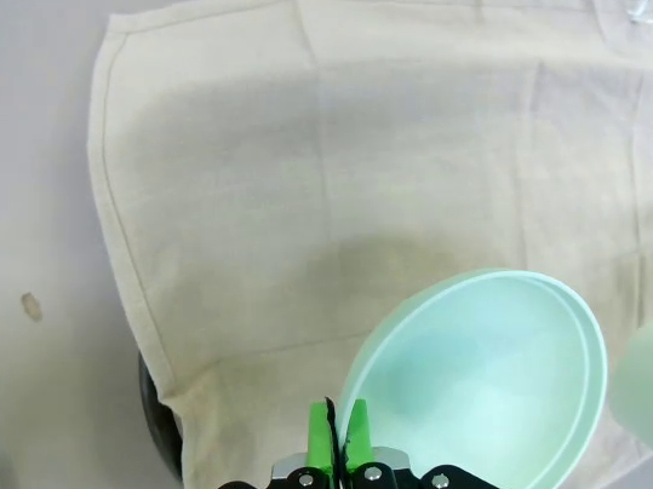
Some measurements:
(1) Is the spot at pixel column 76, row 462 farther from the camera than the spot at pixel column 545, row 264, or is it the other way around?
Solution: The spot at pixel column 545, row 264.
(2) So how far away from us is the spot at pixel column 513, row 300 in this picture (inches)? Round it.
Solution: Approximately 6 in.
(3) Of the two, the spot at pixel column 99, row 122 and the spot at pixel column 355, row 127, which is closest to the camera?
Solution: The spot at pixel column 99, row 122.
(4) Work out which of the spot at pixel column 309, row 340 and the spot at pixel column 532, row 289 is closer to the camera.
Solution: The spot at pixel column 532, row 289.
